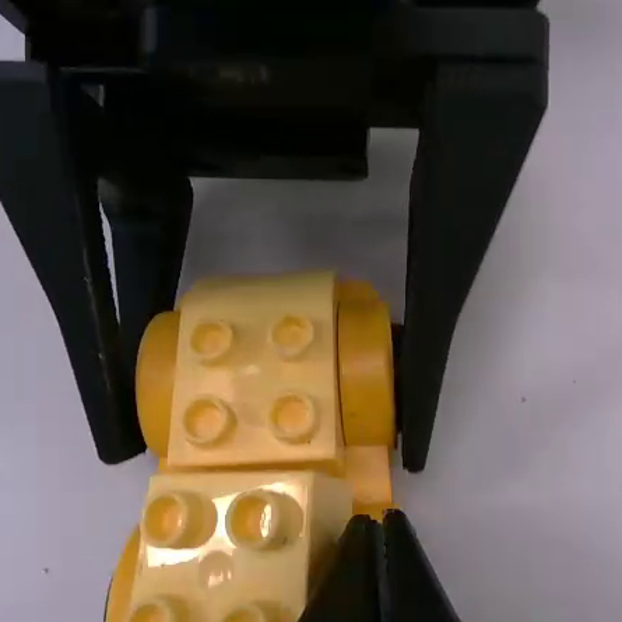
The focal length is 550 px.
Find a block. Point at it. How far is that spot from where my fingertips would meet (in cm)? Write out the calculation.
Where the fingertips would meet: pixel (377, 542), depth ≈ 9.5 cm
Block: pixel (255, 387), depth ≈ 10.4 cm
Ahead = object depth − fingertip depth = 10.4 − 9.5 = 0.9 cm
Right of the fingertips ≈ -2.3 cm
Down from the fingertips ≈ -2.6 cm
Distance = √(ahead² + right² + down²) = √(0.9² + (-2.3)² + (-2.6)²) = 3.6 cm
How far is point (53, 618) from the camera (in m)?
0.13
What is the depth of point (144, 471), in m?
0.14
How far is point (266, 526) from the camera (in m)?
0.09
